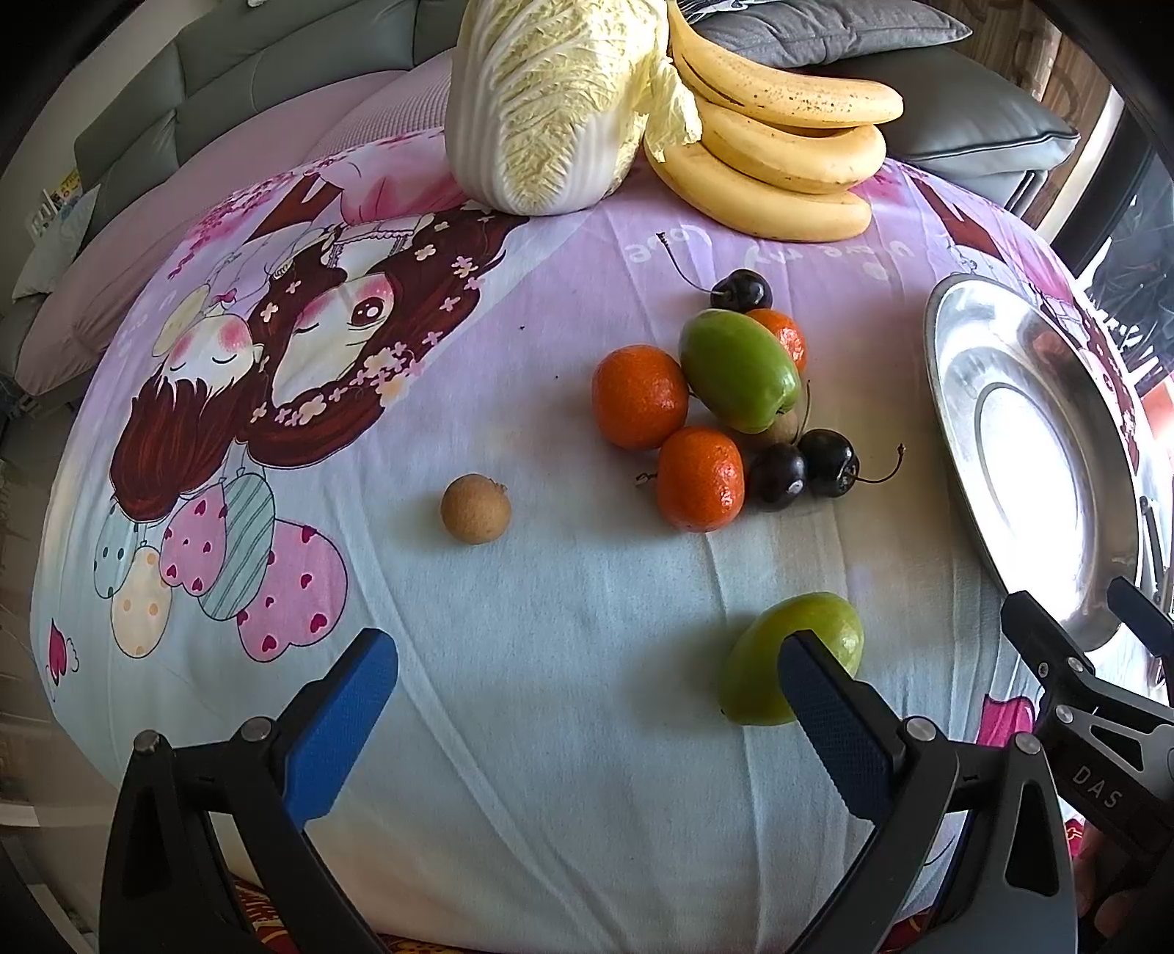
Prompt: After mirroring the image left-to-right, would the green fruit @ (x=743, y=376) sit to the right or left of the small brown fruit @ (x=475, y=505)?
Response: left

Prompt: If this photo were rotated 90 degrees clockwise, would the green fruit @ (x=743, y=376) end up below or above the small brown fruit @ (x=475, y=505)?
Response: below

